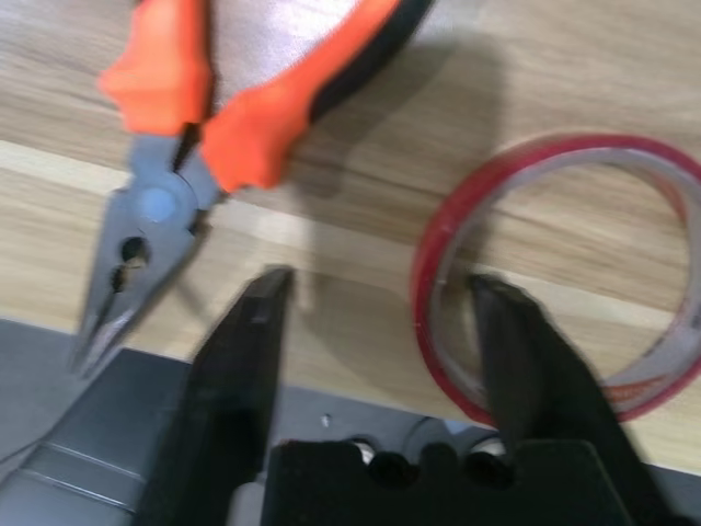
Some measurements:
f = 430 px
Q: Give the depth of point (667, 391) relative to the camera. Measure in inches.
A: 5.1 in, roughly.
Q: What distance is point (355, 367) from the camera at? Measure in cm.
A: The depth is 13.8 cm.
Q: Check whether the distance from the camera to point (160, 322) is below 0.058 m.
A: no
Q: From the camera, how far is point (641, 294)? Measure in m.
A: Close to 0.129 m.
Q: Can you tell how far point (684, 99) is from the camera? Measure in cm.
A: Around 11.2 cm.
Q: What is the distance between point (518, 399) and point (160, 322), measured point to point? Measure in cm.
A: The distance is about 10.4 cm.
